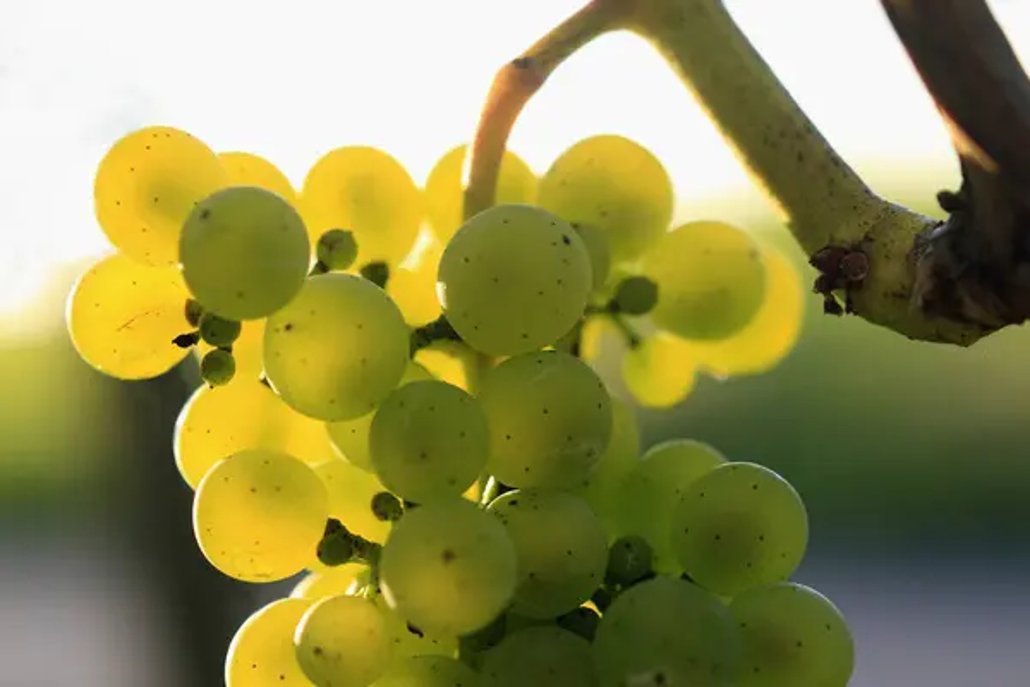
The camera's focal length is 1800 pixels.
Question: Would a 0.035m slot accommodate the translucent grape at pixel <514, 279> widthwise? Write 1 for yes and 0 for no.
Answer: 1

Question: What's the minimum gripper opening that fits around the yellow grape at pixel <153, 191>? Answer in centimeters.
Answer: 1.4cm

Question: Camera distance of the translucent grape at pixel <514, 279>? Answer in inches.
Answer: 6.7in

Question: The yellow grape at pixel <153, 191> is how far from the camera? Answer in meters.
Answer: 0.182m

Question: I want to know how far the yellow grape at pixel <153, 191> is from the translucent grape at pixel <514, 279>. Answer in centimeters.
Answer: 3.9cm

